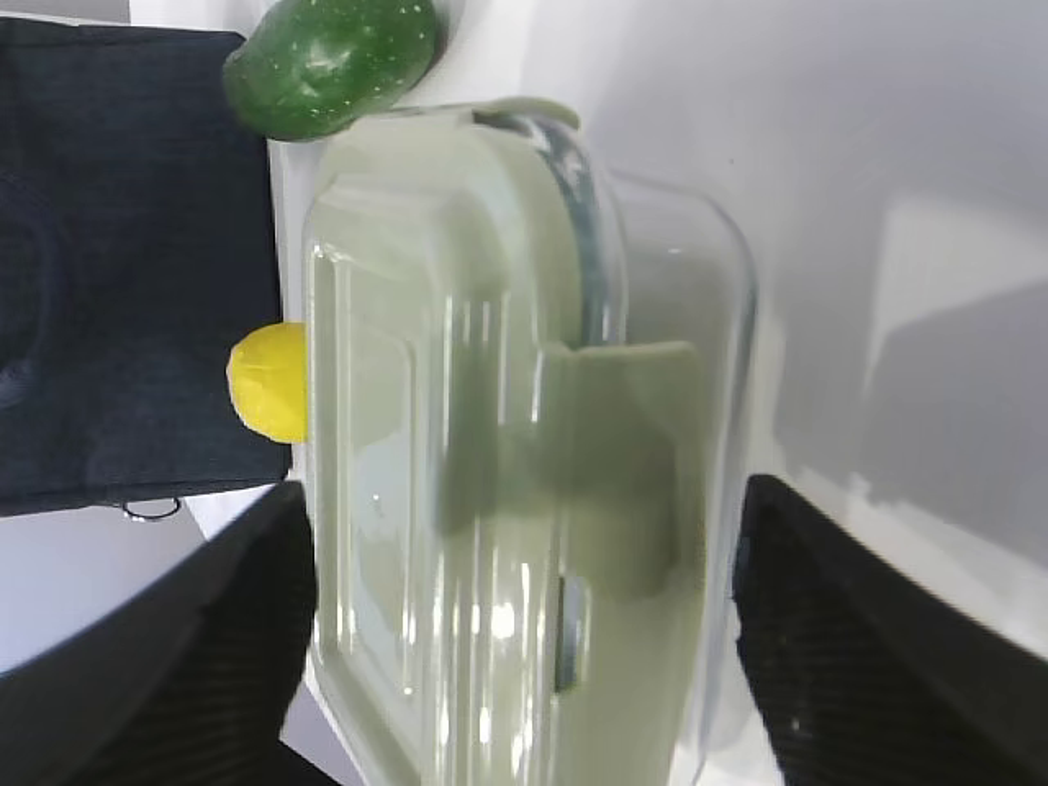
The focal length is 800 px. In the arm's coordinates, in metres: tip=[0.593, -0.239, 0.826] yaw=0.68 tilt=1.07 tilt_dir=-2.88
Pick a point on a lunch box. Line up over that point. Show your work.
Lunch box: at (492, 408)
Spot straight below the gripper: (520, 532)
Offset right in the image: about 0.000 m
Offset up in the image: about 0.019 m
Image right, in the arm's axes = (cos(yaw), sin(yaw)) = (cos(0.68), sin(0.68)) = (0.778, 0.629)
Image up, in the arm's axes = (-sin(yaw), cos(yaw)) = (-0.629, 0.778)
Move = offset right * image right + offset up * image up = 0.000 * (0.778, 0.629) + 0.019 * (-0.629, 0.778) = (-0.012, 0.015) m
Target = tip + move = (0.593, -0.239) + (-0.012, 0.015) = (0.581, -0.224) m
Length of the move = sqrt((-0.012)^2 + 0.015^2) = 0.019 m
Lined up before moving (within 0.02 m)? 0.019 < 0.02, so yes
